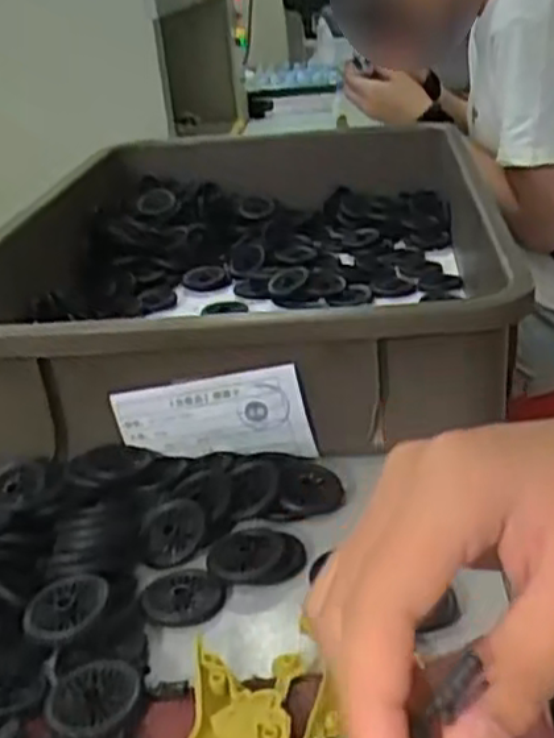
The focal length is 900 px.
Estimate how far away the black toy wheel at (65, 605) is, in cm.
39.8
